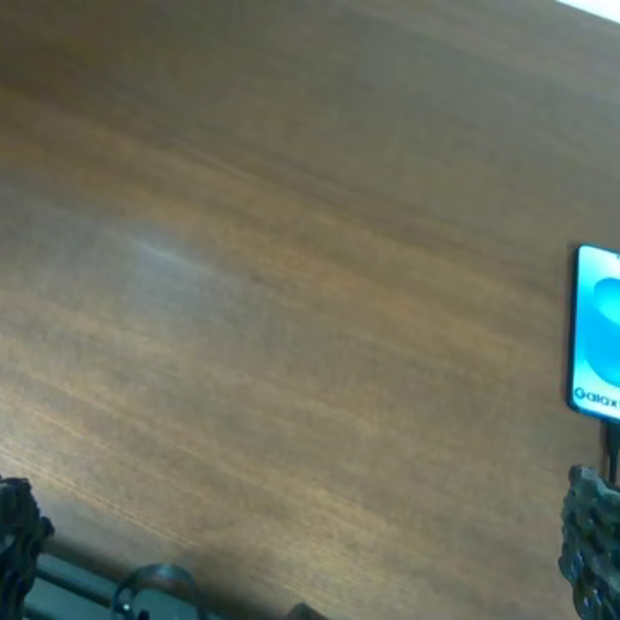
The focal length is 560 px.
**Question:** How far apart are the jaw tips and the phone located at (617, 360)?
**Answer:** 43.2cm

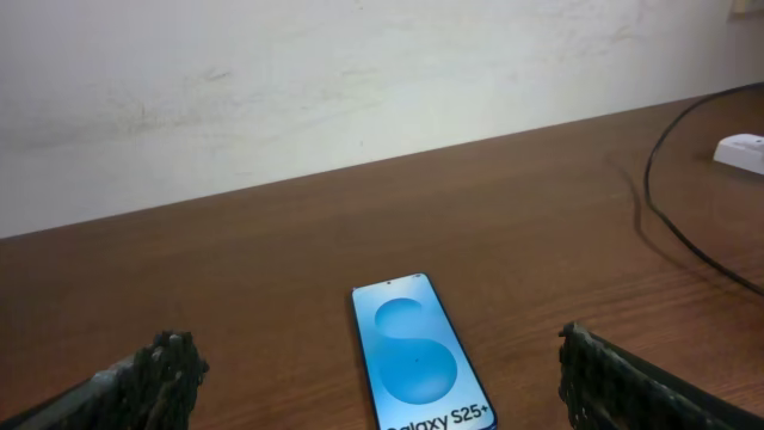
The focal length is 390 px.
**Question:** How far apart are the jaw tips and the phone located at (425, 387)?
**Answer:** 19.5cm

